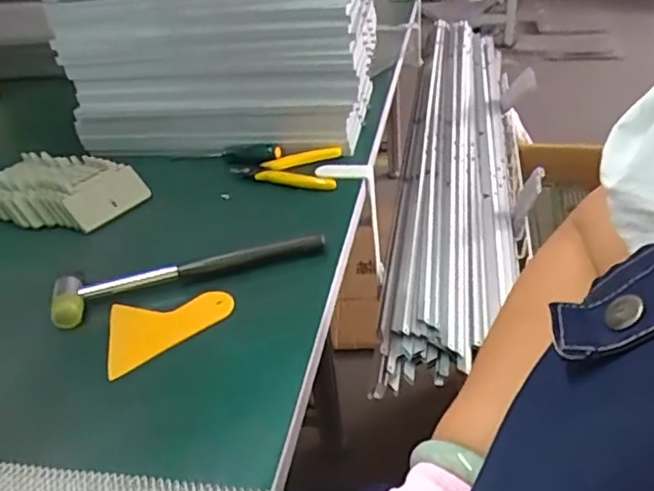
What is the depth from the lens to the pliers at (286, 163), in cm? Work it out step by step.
Edges: (230, 168), (342, 155)
Actual size across the line of sight ≈ 12.6 cm
Size in the image = √((342 − 230)² + (168 − 155)²) = 113 px
Focal length ≈ 600 px
Depth = focal length × actual size ÷ size in the image = 600 × 12.6 ÷ 113 = 66.9 cm
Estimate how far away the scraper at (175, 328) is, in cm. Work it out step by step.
Edges: (107, 371), (235, 299)
Actual size across the line of sight ≈ 11.9 cm
Size in the image = √((235 − 107)² + (371 − 299)²) = 147 px
Depth = focal length × actual size ÷ size in the image = 600 × 11.9 ÷ 147 = 48.6 cm
